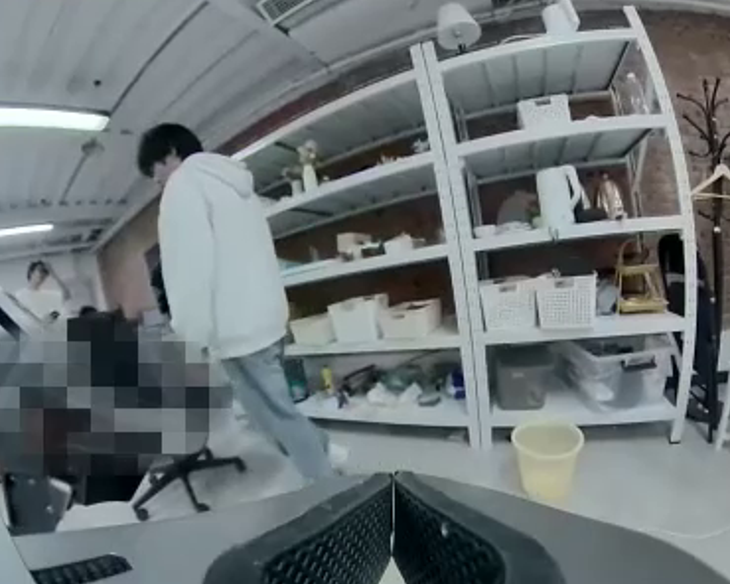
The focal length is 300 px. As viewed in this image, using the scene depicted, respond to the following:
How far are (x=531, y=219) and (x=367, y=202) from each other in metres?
1.067

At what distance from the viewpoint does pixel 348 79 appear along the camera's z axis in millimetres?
2140

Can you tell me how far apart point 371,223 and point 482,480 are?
1.785 meters

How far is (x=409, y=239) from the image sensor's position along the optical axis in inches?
61.09

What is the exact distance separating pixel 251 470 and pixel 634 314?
2.192m

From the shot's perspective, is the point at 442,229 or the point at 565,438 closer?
the point at 565,438

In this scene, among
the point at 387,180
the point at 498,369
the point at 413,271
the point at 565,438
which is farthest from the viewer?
the point at 413,271

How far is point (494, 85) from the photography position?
1.379 metres

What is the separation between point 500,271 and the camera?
177.3 cm

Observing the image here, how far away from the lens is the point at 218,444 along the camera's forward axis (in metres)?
1.835

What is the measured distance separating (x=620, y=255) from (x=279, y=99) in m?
2.674

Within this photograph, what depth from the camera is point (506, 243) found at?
3.905ft

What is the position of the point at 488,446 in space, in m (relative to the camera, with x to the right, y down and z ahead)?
(0.633, 0.789, 1.308)

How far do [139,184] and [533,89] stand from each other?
15.502ft

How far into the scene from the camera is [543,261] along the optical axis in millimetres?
1643

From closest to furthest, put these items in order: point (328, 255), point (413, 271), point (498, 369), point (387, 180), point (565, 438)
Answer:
point (565, 438), point (498, 369), point (387, 180), point (413, 271), point (328, 255)

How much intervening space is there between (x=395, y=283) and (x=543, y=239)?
3.822 ft

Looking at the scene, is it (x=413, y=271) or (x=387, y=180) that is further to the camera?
(x=413, y=271)

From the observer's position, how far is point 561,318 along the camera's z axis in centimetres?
107.6

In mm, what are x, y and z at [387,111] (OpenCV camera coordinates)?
(115, -1035, 1596)

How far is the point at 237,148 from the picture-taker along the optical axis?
8.931 feet

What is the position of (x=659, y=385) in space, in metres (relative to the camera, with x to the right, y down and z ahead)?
(1.358, 0.385, 0.944)

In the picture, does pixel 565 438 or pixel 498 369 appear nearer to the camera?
pixel 565 438
